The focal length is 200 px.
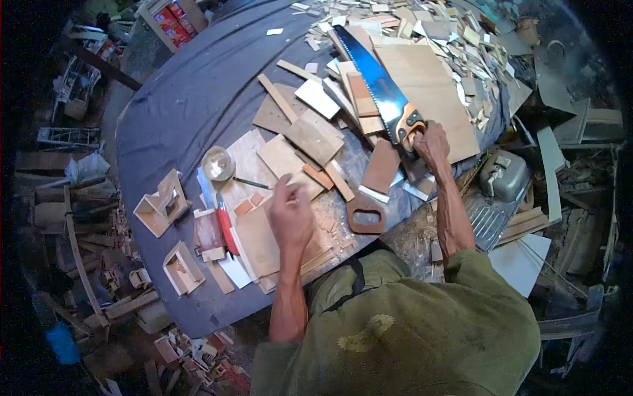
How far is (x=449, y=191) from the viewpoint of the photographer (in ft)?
1.196

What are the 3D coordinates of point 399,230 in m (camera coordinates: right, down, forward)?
(0.524, 0.237, 1.326)

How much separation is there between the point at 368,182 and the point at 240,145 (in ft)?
1.254

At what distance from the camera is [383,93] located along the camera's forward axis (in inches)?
19.22

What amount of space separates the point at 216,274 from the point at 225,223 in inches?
7.28

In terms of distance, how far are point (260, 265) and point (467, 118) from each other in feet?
2.572

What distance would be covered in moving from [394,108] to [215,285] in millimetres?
747

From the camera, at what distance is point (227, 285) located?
20.76 inches

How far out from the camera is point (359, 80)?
0.489m

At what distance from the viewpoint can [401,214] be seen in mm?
542

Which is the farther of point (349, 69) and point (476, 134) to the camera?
point (476, 134)

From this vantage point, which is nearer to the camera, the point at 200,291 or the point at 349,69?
the point at 349,69

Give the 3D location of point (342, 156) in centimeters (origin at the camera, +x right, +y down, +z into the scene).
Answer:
(5.3, -11.1, 55.8)

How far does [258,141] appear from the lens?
0.549 meters

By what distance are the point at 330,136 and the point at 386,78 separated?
245mm

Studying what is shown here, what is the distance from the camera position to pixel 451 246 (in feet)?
1.109

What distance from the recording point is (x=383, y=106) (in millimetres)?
486

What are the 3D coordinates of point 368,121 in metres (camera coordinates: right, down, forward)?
(0.115, -0.192, 0.488)

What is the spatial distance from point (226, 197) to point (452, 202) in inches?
22.29

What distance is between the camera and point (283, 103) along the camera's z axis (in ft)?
1.802
